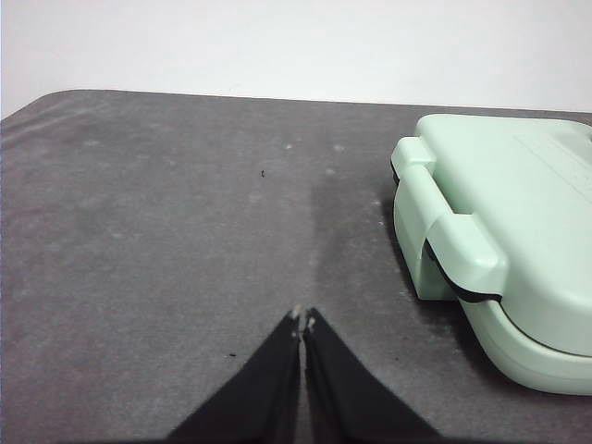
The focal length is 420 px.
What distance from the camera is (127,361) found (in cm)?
24.8

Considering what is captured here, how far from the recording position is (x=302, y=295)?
0.30m

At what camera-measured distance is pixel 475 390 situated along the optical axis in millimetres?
243

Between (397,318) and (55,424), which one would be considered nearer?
(55,424)

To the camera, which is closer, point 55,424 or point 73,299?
point 55,424

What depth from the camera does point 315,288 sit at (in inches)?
12.18

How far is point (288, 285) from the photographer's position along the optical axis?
31.1cm

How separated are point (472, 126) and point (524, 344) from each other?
0.701 feet

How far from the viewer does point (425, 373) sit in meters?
0.25

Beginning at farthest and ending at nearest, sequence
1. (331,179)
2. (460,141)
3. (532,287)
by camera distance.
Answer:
(331,179), (460,141), (532,287)

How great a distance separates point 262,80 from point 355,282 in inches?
18.24

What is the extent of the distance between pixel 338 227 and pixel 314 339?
0.929ft

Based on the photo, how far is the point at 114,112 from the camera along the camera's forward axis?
0.59m

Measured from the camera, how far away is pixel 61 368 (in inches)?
9.51

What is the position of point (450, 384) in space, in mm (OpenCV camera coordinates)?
(86, 94, 246)

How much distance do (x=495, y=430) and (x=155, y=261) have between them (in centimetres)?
25.2

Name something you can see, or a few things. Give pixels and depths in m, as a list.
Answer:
- flat mint-green griddle cover [518,240]: 0.220 m

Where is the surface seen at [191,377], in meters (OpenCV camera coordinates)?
(-0.064, 0.089, 0.242)
